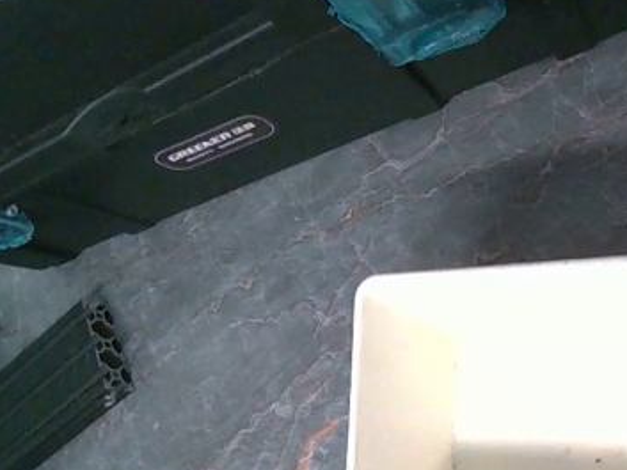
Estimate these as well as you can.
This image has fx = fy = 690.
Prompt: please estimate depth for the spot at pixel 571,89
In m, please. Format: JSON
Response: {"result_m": 0.287}

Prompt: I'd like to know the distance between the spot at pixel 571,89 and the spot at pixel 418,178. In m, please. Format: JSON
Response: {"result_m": 0.076}

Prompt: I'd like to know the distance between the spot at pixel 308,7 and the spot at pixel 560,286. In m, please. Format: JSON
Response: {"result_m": 0.118}

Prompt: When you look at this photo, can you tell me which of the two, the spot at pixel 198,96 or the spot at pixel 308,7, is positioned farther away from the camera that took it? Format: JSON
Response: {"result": "spot at pixel 198,96"}

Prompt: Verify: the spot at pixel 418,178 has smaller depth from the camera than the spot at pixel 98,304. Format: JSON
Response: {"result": true}

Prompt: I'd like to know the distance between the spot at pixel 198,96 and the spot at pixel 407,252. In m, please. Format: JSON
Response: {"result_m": 0.113}

